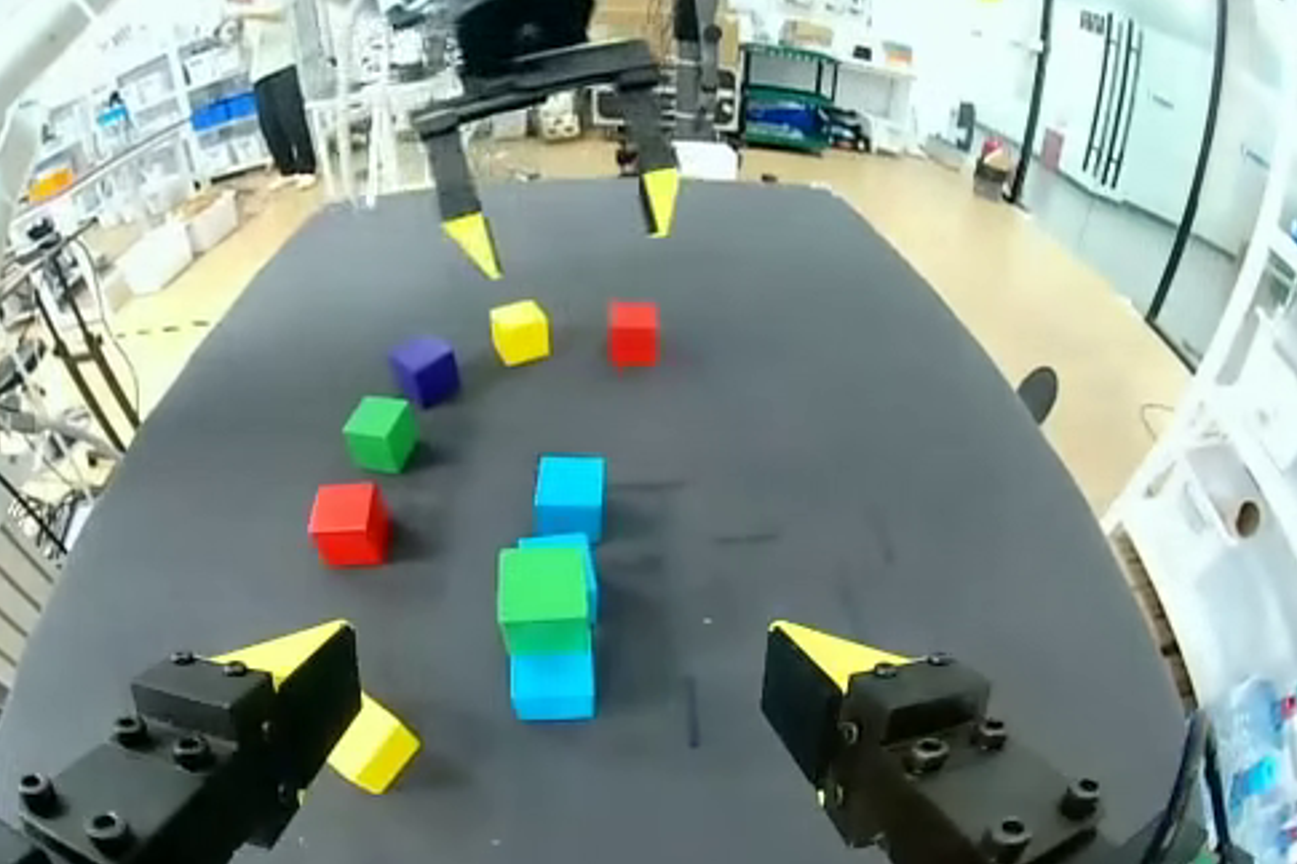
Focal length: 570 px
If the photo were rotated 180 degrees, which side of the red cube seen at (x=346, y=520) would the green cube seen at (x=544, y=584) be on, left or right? left
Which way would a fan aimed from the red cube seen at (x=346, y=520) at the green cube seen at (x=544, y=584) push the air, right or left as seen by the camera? right
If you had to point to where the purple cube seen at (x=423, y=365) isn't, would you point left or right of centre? right
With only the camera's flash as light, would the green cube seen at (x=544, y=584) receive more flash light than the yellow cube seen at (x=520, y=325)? yes
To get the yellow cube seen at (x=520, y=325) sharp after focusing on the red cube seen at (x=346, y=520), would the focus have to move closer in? no
